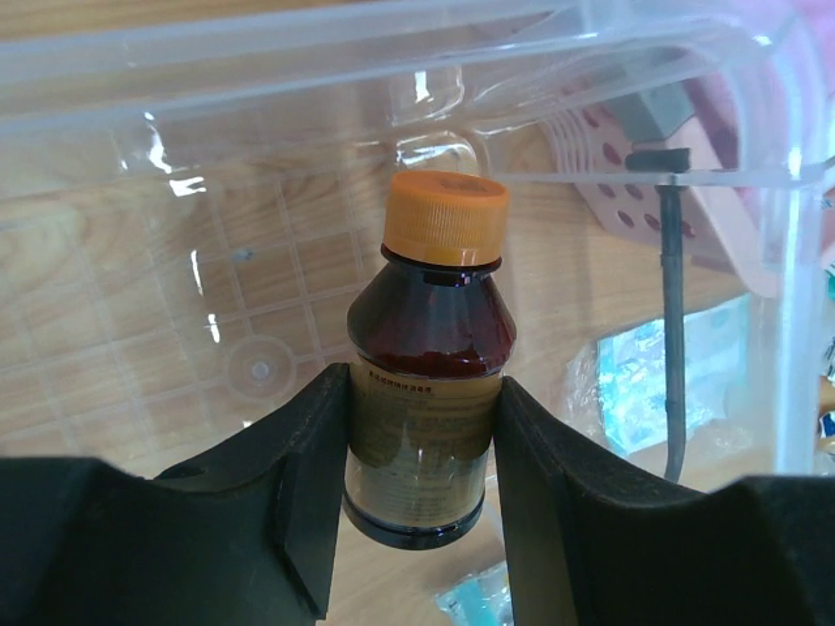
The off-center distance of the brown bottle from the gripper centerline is 0.002 m to the right.
